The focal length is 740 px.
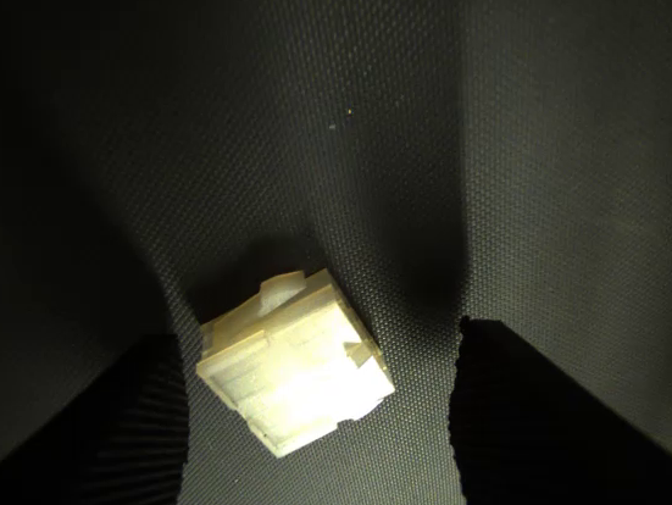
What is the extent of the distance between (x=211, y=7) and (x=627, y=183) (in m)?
0.074

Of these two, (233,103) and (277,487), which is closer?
(233,103)

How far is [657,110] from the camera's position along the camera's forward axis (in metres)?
0.121

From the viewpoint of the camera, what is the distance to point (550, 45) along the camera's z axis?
0.111 meters

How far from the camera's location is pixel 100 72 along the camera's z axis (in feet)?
0.341

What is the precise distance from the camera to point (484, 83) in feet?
0.371

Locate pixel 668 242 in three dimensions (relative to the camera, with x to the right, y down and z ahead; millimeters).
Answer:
(59, -2, 135)

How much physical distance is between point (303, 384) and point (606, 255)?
59 mm

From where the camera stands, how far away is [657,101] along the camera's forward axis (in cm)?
12.0

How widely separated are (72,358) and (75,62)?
0.053 m

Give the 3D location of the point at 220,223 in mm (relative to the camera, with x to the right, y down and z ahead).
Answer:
(-19, -5, 119)

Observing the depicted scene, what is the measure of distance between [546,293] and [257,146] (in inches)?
2.38

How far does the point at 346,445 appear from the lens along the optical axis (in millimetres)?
150

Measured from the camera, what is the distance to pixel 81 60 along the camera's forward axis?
10.3 centimetres

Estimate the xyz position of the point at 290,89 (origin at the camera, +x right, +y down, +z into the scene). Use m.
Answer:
(-0.007, -0.024, 0.110)

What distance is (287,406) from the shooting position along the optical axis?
0.130 meters

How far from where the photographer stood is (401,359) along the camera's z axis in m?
0.140

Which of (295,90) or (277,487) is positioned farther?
(277,487)

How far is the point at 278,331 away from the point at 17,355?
1.81 inches
